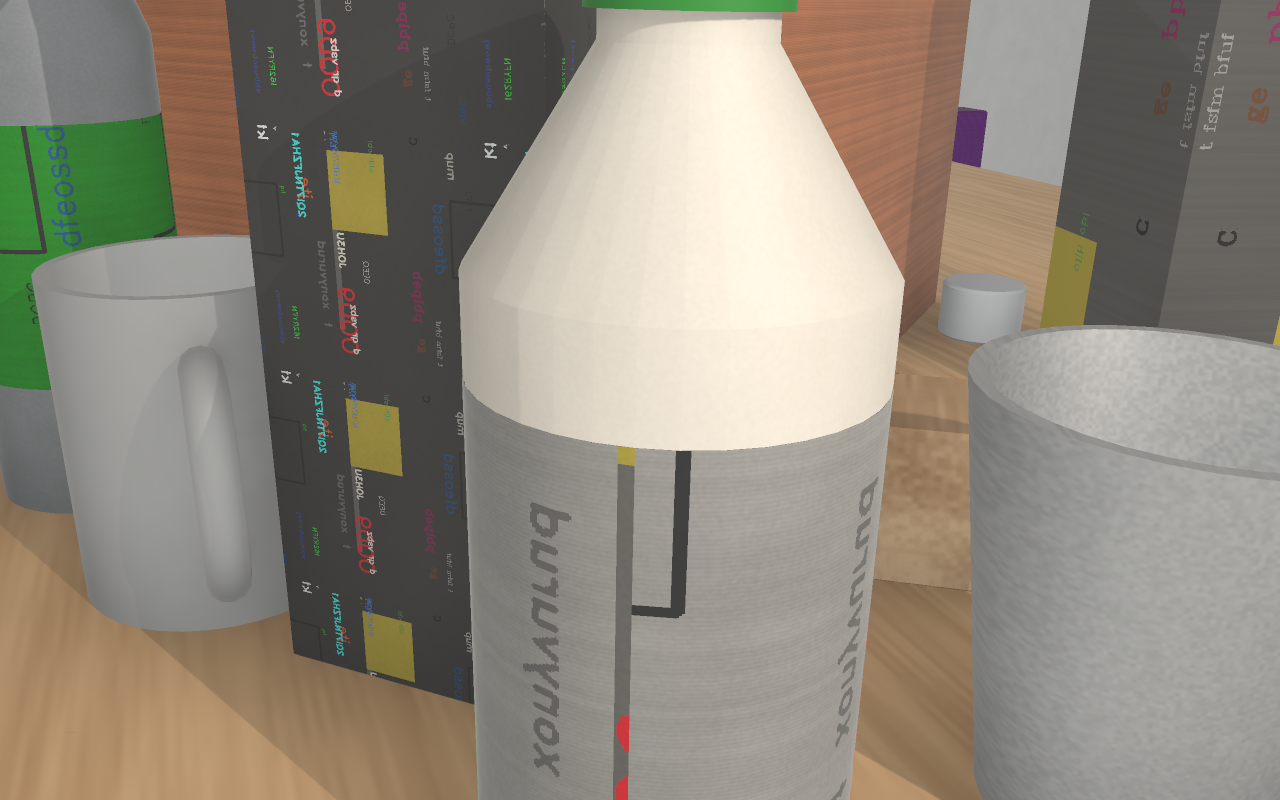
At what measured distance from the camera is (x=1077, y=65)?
3.914 metres

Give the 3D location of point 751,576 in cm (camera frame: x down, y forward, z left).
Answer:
(2.4, 14.9, -1.5)

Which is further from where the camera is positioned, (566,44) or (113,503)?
(113,503)

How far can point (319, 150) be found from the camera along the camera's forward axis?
0.217m

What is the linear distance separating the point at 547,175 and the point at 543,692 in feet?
0.244

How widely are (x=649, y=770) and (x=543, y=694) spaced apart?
0.062ft

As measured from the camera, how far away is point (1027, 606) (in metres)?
0.191

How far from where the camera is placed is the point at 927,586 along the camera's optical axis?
0.996 feet

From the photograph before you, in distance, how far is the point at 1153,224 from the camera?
37.0 centimetres

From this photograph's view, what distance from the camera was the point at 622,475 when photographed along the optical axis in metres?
0.144

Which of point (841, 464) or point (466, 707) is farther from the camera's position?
point (466, 707)

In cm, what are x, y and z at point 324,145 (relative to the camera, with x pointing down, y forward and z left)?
(-5.0, 21.6, 6.2)

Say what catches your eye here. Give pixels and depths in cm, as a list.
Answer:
- mug (144, 435): 25.6 cm

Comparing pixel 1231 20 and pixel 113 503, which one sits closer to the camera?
pixel 113 503

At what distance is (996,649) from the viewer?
0.204 metres

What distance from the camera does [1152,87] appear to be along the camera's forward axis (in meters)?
0.368

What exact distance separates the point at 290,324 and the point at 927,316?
1.291 ft

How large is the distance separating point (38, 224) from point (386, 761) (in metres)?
0.183
